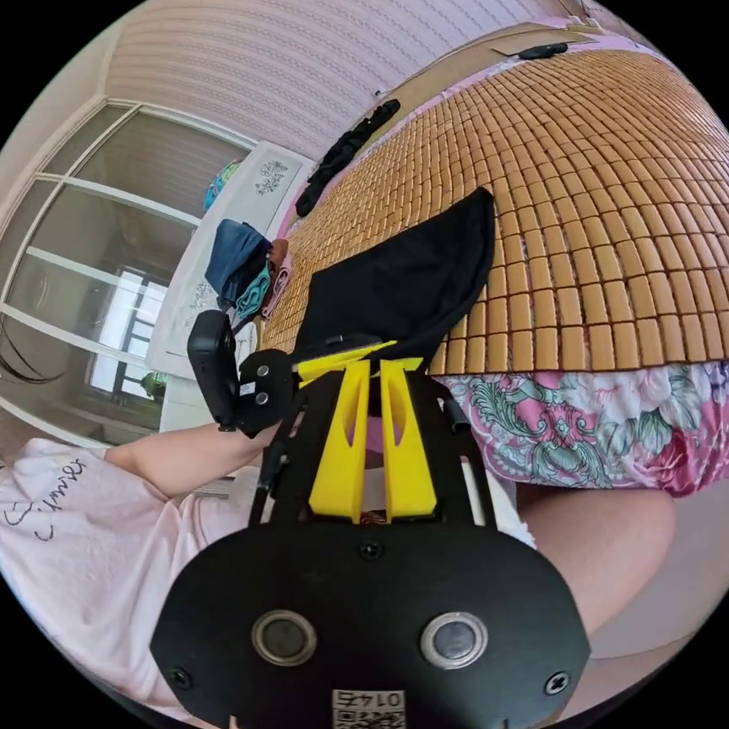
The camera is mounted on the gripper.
| the surface at (462, 373) camera depth | 25.6cm |
| the surface at (563, 237) z distance from camera | 18.2cm |
| the surface at (412, 187) z-depth | 44.1cm |
